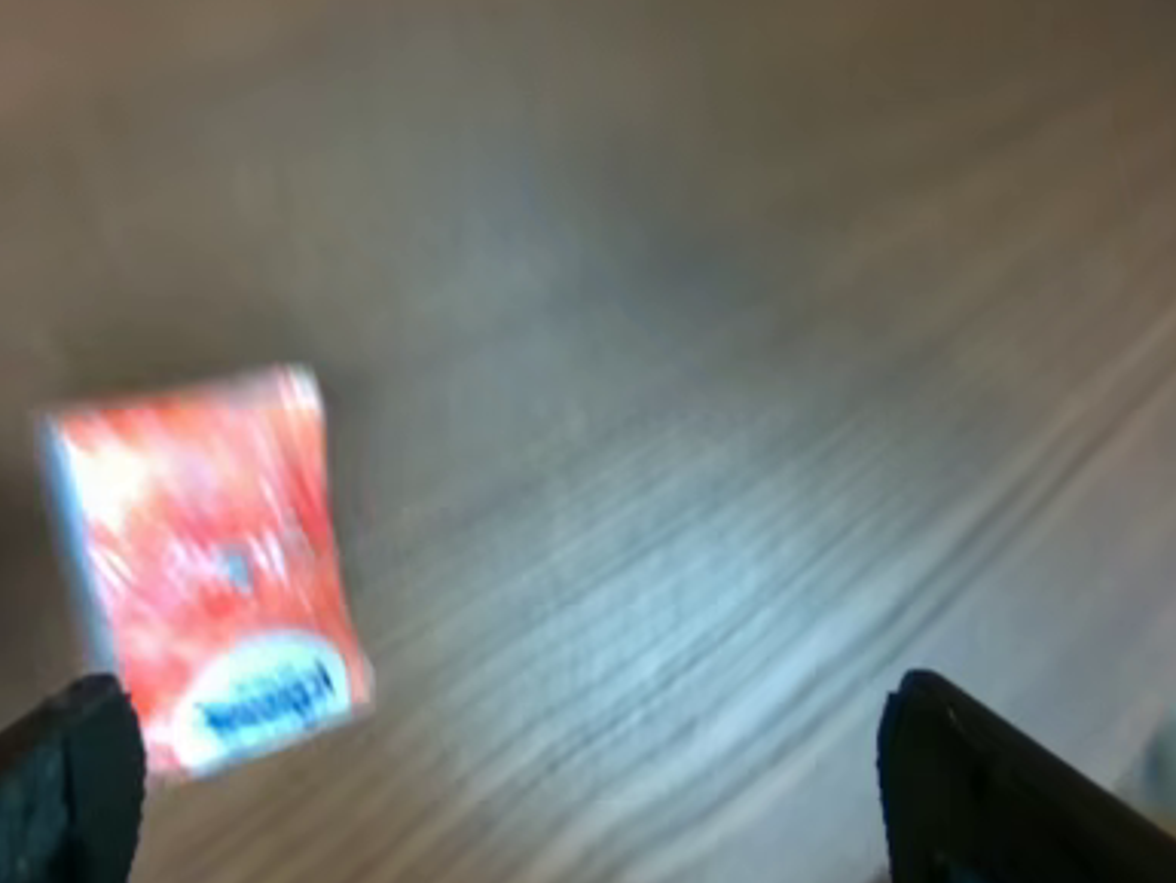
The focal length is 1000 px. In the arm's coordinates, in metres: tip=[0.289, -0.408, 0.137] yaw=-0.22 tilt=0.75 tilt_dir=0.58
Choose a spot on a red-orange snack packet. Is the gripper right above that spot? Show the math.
Red-orange snack packet: at (187, 465)
Going straight down, the gripper lands at: (191, 573)
Error right in the image ≈ 0.000 m
Error up in the image ≈ 0.020 m
Image right, in the arm's axes = (cos(yaw), sin(yaw)) = (cos(-0.22), sin(-0.22)) = (0.976, -0.218)
Image up, in the arm's axes = (-sin(yaw), cos(yaw)) = (0.218, 0.976)
Move = error right × image right + error up × image up = 0.000 × (0.976, -0.218) + 0.020 × (0.218, 0.976) = (0.004, 0.020) m
Goal = tip + move = (0.289, -0.408) + (0.004, 0.020) = (0.293, -0.388) m
Distance to move = √(0.004² + 0.020²) = 0.02040 m
Lined up (within 0.02 m)? 0.02040 ≥ 0.02, so no
